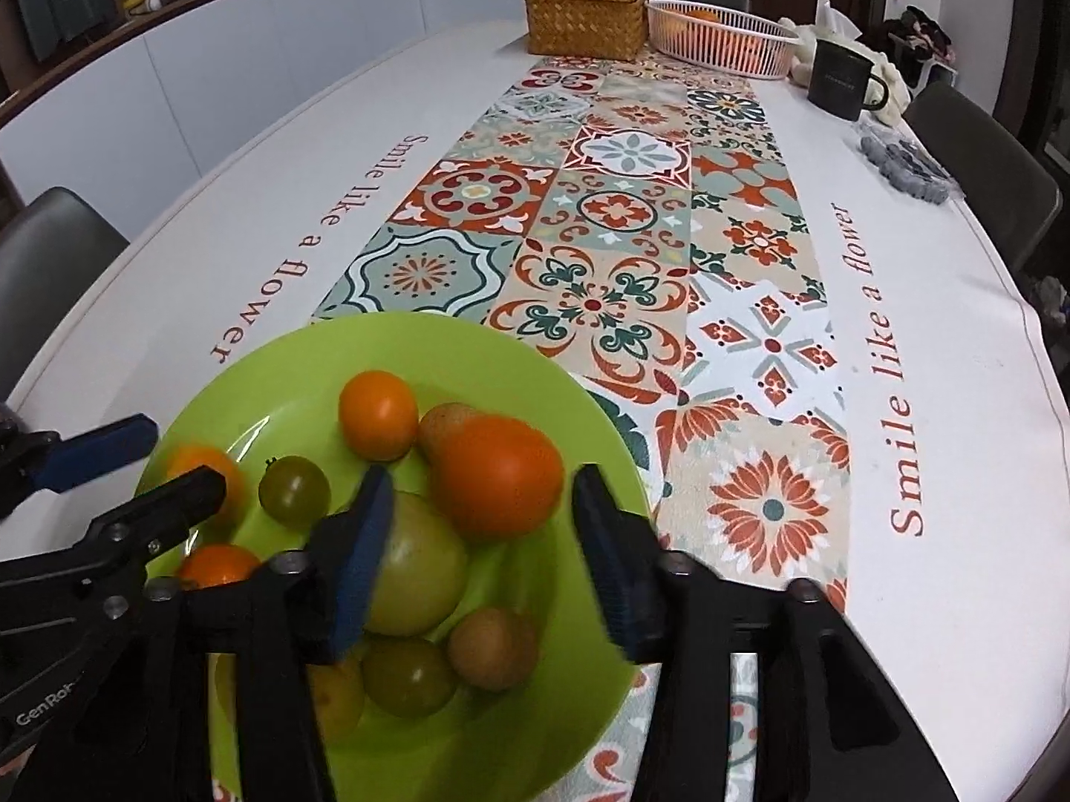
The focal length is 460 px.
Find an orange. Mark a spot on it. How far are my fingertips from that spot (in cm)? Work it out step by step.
Where the fingertips would meet: pixel (486, 479), depth ≈ 12.9 cm
Orange: pixel (379, 409), depth ≈ 16.6 cm
Forward = object depth − fingertip depth = 16.6 − 12.9 = 3.7 cm
Right of the fingertips ≈ -4.0 cm
Down from the fingertips ≈ -1.5 cm
Straight-line distance = √(forward² + right² + down²) = √(3.7² + (-4.0)² + (-1.5)²) = 5.7 cm
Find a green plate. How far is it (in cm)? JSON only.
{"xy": [535, 580], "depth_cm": 14.1}
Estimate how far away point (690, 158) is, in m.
0.320
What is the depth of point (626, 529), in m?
0.086
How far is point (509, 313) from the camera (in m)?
0.233
